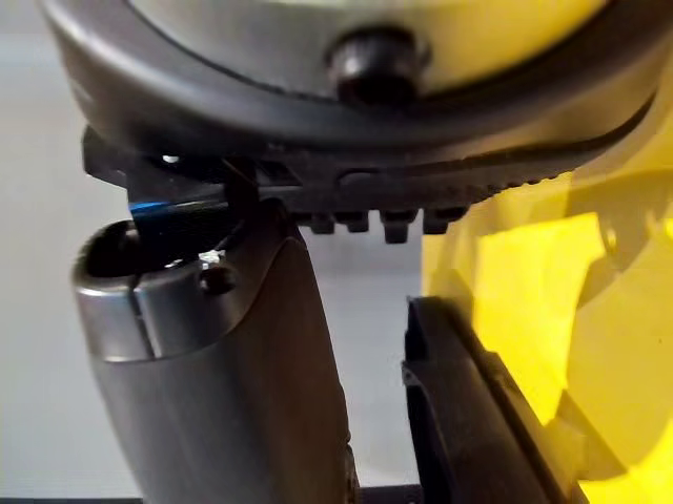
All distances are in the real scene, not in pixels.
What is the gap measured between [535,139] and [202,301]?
0.071 metres

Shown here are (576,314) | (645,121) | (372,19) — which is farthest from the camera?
(576,314)

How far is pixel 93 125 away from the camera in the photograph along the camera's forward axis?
0.065 metres

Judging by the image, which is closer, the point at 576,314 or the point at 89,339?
the point at 89,339

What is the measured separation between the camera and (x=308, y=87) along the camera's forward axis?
0.057 meters

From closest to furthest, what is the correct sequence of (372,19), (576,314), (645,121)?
(372,19)
(645,121)
(576,314)

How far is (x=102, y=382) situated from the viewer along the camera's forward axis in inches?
2.15

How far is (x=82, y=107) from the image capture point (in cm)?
6.3

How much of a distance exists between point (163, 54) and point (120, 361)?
52mm

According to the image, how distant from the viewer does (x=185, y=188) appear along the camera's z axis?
68 mm

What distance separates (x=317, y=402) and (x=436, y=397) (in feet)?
0.156

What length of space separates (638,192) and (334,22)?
104 millimetres

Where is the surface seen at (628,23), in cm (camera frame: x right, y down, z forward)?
(4.7, -3.9, 5.1)

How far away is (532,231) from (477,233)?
0.030 metres

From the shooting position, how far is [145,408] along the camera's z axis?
0.175 feet

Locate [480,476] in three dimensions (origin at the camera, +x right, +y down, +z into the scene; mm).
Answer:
(40, 64, 92)

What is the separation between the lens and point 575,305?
0.118 metres

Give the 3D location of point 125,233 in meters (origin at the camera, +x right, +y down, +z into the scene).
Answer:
(-0.042, -0.004, 0.061)

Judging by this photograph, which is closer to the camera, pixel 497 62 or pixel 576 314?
pixel 497 62

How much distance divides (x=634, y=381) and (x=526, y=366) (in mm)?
36

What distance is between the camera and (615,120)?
0.216 ft

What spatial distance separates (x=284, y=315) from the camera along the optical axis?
66 mm

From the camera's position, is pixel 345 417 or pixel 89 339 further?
pixel 345 417
